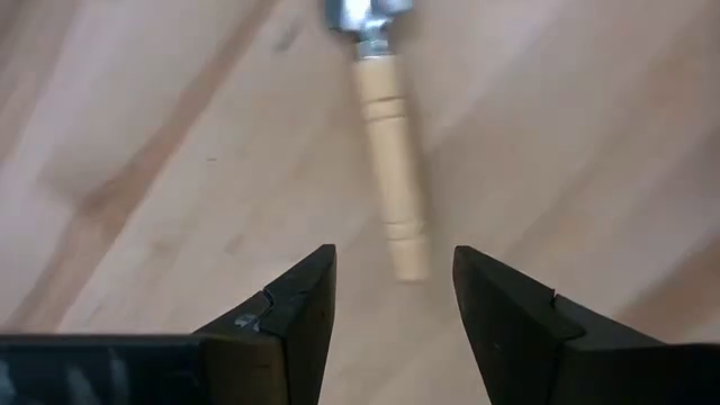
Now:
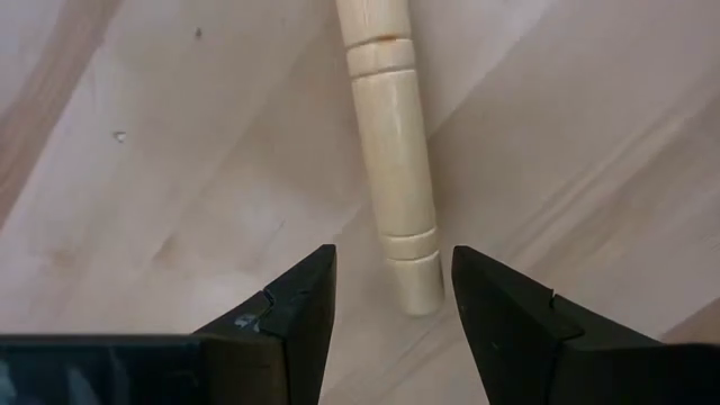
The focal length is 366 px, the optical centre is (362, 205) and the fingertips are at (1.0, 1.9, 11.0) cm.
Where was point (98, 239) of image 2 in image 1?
[188, 234]
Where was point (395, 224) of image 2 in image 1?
[391, 216]
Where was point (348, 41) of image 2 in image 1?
[362, 99]
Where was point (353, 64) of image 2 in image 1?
[366, 113]
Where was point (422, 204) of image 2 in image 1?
[413, 201]
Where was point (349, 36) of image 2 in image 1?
[362, 98]
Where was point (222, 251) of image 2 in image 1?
[274, 243]
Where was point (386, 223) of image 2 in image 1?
[389, 215]
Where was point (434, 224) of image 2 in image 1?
[421, 217]
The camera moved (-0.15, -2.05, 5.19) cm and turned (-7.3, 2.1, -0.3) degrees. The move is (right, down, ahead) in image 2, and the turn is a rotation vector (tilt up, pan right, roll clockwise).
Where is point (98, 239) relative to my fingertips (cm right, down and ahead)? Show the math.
In image 1: (188, 234)
Lens distortion: small
Without the rotation = (188, 234) rotated by (7.3, -2.1, 0.3) degrees = (172, 186)
Shift in x = 172 - 98 = 74 px
Pixels from centre = 172 - 362 = -190 px
Depth = (focal length * move right - pixels from centre * move ahead) / shift = (366 * (-0.15) - (-190) * 5.19) / 74 = (-54.9 - (-986.1)) / 74 = 931.2 / 74 = 12.6 cm
Right of the camera = (x - centre x) * depth / focal length = (98 - 362) * 12.6 / 366 = -9.1 cm
Down from the camera = (y - centre y) * depth / focal length = (239 - 205) * 12.6 / 366 = 1.2 cm
From the fingertips = (right, down, depth) - fingertips = (-9.1, 1.2, 12.6) - (1.0, 1.9, 11.0) = (-10.1, -0.7, 1.6) cm
Is that point where the fingertips would close? no
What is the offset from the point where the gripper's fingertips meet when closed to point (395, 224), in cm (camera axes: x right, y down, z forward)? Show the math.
In image 1: (391, 216)
Lens distortion: small
Without the rotation = (391, 216) rotated by (7.3, -2.1, 0.3) degrees = (378, 169)
Shift in y = 169 - 224 = -55 px
Pixels from centre = 169 - 205 = -36 px
Depth = (focal length * move down - pixels from centre * move ahead) / shift = (366 * (-2.05) - (-36) * 5.19) / (-55) = (-750.3 - (-186.84)) / (-55) = -563.46 / (-55) = 10.2 cm
Right of the camera = (x - centre x) * depth / focal length = (395 - 362) * 10.2 / 366 = 0.9 cm
Down from the camera = (y - centre y) * depth / focal length = (224 - 205) * 10.2 / 366 = 0.5 cm
From the fingertips = (right, down, depth) - fingertips = (0.9, 0.5, 10.2) - (1.0, 1.9, 11.0) = (-0.1, -1.4, -0.8) cm
Is that point where the fingertips would close? maybe
